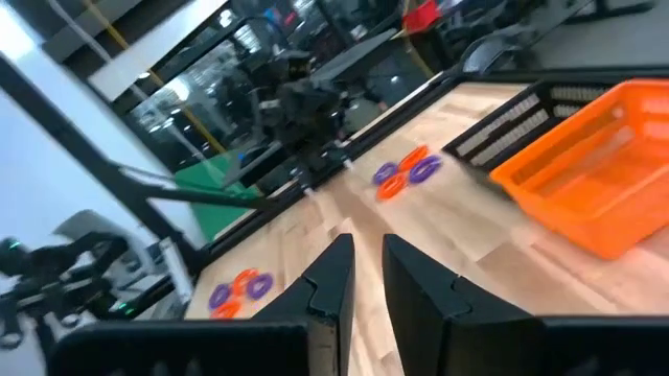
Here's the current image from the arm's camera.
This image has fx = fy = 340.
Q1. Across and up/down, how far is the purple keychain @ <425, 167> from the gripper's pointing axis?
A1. 121 millimetres to the right / 98 millimetres down.

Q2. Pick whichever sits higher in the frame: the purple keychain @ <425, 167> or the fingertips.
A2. The purple keychain @ <425, 167>.

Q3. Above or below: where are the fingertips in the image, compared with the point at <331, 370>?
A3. Above.

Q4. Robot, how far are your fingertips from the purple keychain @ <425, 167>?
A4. 439 millimetres.

